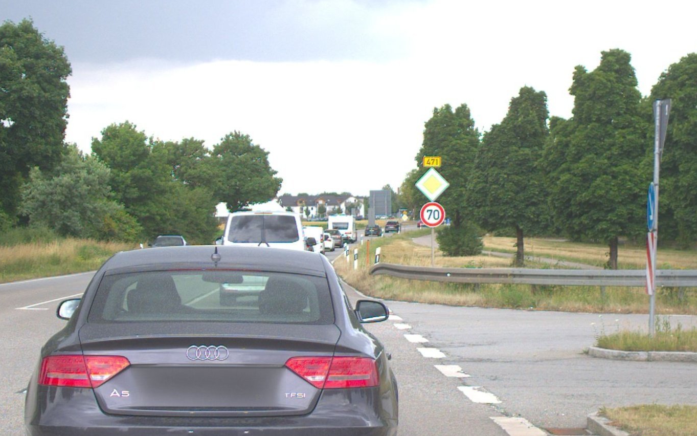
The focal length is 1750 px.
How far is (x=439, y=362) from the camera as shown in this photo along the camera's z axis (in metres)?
20.3

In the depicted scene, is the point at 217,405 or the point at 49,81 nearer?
the point at 217,405

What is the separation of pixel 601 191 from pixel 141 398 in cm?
7207

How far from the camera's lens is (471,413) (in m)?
14.6

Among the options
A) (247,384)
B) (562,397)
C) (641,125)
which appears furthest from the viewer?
(641,125)

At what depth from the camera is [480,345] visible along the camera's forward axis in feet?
76.5

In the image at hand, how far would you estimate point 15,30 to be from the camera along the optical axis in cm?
6773

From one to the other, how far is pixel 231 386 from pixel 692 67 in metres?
56.7

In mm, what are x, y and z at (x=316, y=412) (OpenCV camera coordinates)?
(-140, 852, 7733)

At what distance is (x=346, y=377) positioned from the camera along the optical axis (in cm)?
784

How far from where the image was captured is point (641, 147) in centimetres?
7895

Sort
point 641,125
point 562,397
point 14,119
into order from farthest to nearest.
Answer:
point 641,125
point 14,119
point 562,397

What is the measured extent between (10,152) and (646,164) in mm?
28847

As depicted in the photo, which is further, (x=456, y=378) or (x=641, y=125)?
(x=641, y=125)

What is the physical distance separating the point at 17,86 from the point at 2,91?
940 millimetres

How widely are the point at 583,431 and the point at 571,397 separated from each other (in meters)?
2.77

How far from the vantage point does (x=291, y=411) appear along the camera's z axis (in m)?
7.71

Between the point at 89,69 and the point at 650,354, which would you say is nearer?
the point at 650,354

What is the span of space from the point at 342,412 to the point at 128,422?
946 mm

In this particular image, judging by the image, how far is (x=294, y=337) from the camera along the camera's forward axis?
7.87 meters

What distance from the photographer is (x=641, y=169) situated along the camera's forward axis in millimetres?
78522

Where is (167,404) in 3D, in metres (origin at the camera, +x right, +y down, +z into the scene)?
(-0.80, 0.82, 7.77)

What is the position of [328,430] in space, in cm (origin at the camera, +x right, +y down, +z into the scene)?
(-9, 93, 771)
